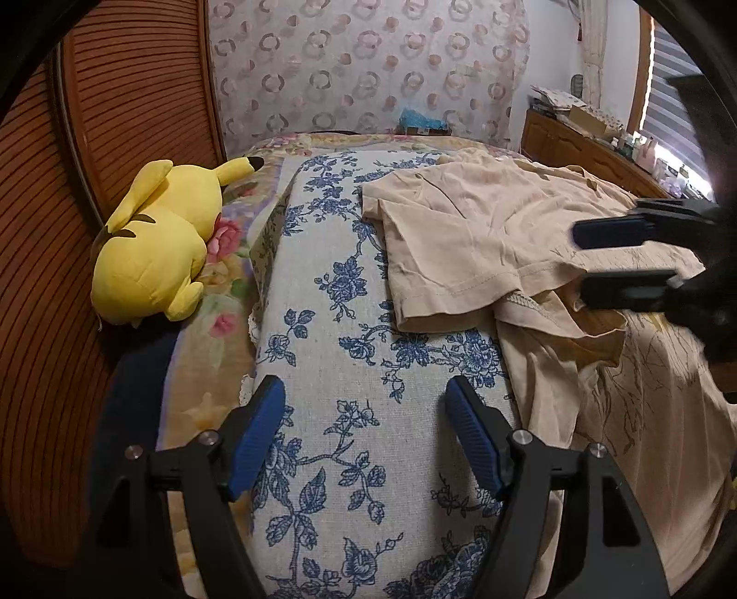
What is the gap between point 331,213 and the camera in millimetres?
215

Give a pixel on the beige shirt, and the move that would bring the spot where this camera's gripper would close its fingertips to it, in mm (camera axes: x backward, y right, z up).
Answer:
(484, 231), offset (-44, 81, 86)

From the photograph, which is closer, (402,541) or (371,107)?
(402,541)

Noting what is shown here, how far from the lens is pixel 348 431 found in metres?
0.109

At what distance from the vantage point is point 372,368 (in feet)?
0.420

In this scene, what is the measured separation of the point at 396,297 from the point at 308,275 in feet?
0.183

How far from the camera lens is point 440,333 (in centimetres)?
14.1

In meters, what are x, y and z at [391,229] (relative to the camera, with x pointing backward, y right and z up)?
(-0.179, 0.017, 0.050)

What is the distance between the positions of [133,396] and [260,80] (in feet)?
6.428

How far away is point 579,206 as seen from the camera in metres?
0.245

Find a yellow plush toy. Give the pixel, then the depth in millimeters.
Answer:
(152,249), 358 millimeters

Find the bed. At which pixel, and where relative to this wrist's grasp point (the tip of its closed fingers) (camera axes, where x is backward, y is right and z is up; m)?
(369, 461), offset (0.030, 0.002, -0.026)

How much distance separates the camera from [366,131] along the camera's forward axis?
173.6cm

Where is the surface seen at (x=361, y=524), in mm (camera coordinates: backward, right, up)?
(-83, -1, -81)

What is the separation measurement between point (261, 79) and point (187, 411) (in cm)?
198.2

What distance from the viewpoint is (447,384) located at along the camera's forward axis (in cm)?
11.5

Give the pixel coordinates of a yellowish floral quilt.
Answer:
(217, 323)

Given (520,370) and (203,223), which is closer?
(520,370)

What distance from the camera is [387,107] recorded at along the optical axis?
1.608 m

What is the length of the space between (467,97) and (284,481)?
2266mm

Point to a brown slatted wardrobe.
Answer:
(138,92)

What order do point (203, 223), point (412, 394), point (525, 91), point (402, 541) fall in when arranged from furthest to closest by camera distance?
point (525, 91), point (203, 223), point (412, 394), point (402, 541)
